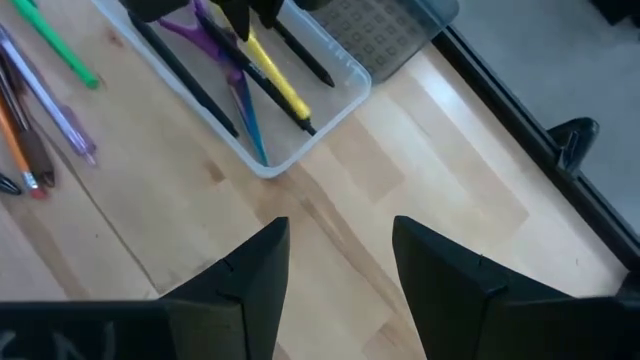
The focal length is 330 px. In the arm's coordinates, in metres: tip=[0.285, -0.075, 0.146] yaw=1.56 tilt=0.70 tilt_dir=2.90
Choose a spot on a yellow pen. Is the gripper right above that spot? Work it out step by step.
Yellow pen: pixel (272, 77)
Where the gripper would land: (293, 266)
Error right in the picture ~ -0.026 m
Error up in the picture ~ 0.157 m
Picture right, in the arm's axes = (cos(yaw), sin(yaw)) = (cos(1.56), sin(1.56)) = (0.011, 1.000)
Picture up, in the arm's axes = (-sin(yaw), cos(yaw)) = (-1.000, 0.011)
Move = error right * picture right + error up * picture up = -0.026 * (0.011, 1.000) + 0.157 * (-1.000, 0.011) = (-0.157, -0.024) m
New position = tip + move = (0.285, -0.075) + (-0.157, -0.024) = (0.128, -0.099) m
Distance to move = sqrt((-0.157)**2 + (-0.024)**2) = 0.159 m
Lined up (within 0.02 m)? 0.159 >= 0.02, so no
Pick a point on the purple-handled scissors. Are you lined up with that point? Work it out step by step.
Purple-handled scissors: pixel (222, 58)
Where the gripper would land: (293, 266)
Error right in the picture ~ -0.070 m
Error up in the picture ~ 0.172 m
Picture right, in the arm's axes = (cos(yaw), sin(yaw)) = (cos(1.56), sin(1.56)) = (0.011, 1.000)
Picture up, in the arm's axes = (-sin(yaw), cos(yaw)) = (-1.000, 0.011)
Move = error right * picture right + error up * picture up = -0.070 * (0.011, 1.000) + 0.172 * (-1.000, 0.011) = (-0.173, -0.068) m
New position = tip + move = (0.285, -0.075) + (-0.173, -0.068) = (0.112, -0.143) m
Distance to move = sqrt((-0.173)**2 + (-0.068)**2) = 0.186 m
Lined up (within 0.02 m)? 0.186 >= 0.02, so no
